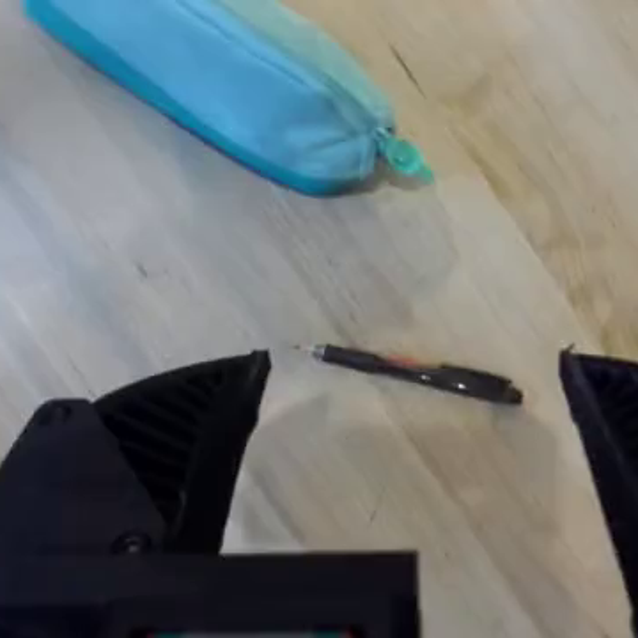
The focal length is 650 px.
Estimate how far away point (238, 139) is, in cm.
36.9
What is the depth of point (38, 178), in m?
0.386
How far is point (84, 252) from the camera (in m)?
0.386
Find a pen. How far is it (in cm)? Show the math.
Pixel: (417, 374)
Endpoints: (313, 345), (522, 395)
Apparent span = √((522 - 313)² + (395 - 345)²) = 215 px
True span ≈ 13.3 cm
Depth = focal length · true span / apparent span = 650 · 13.3 / 215 = 40.2 cm
